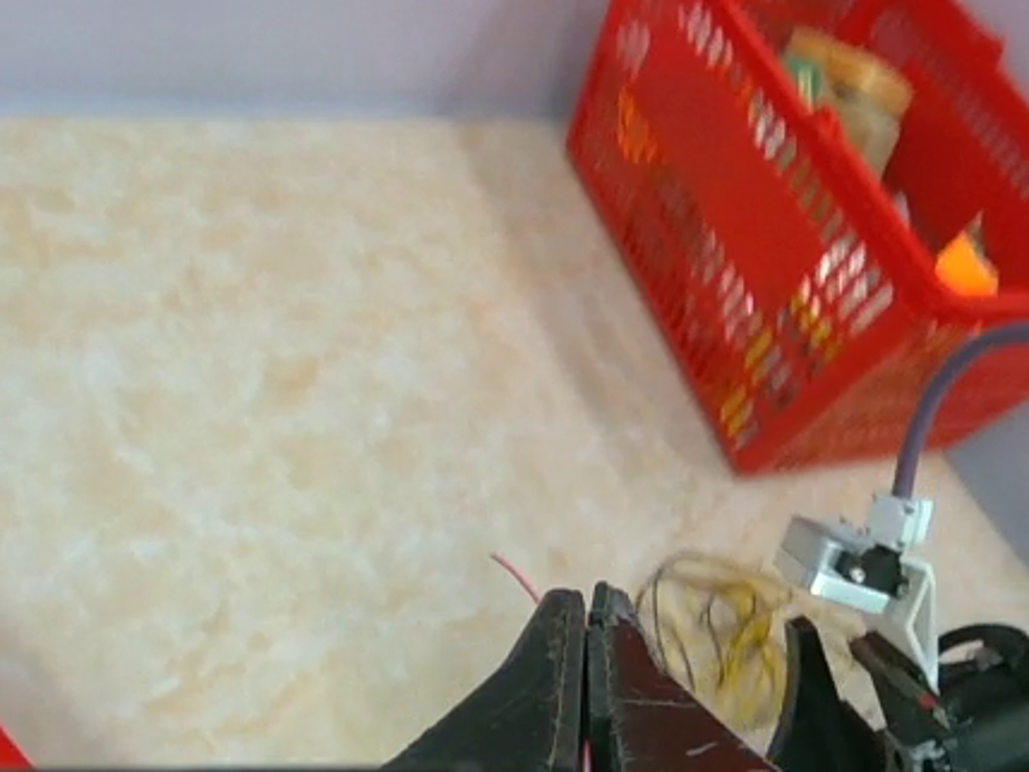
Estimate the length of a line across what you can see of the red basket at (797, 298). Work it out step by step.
Physical span ≈ 35.8 cm
Edge pixels: (628, 264), (999, 68)
Span in the image = √((999 − 628)² + (264 − 68)²) = 420 px
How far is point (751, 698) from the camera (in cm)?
61.2
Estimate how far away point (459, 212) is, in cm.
76.1
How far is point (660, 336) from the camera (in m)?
0.778
